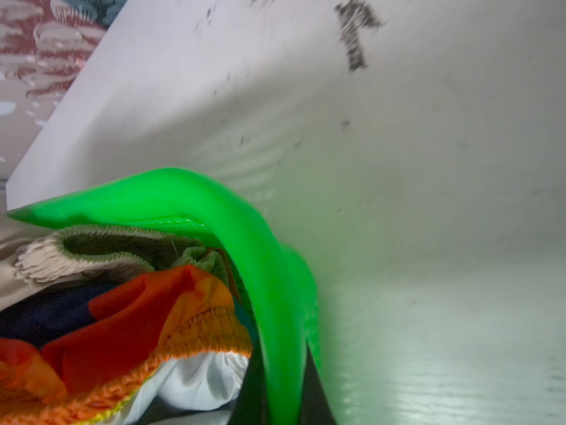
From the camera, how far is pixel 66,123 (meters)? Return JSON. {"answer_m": 0.389}
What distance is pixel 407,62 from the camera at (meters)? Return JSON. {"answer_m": 0.136}
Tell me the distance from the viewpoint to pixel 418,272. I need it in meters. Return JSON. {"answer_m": 0.133}
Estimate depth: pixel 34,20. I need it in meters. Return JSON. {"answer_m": 0.329}
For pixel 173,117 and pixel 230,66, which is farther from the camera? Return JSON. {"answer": "pixel 173,117"}
